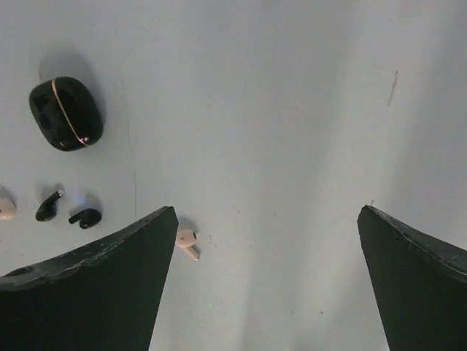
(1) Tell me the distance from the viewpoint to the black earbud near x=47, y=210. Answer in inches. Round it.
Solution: About 11 in.
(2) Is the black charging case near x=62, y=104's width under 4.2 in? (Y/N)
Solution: Y.
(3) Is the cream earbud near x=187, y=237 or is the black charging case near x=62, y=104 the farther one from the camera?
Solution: The cream earbud is further away.
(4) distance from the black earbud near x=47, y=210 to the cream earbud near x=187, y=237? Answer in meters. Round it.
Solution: Around 0.12 m.
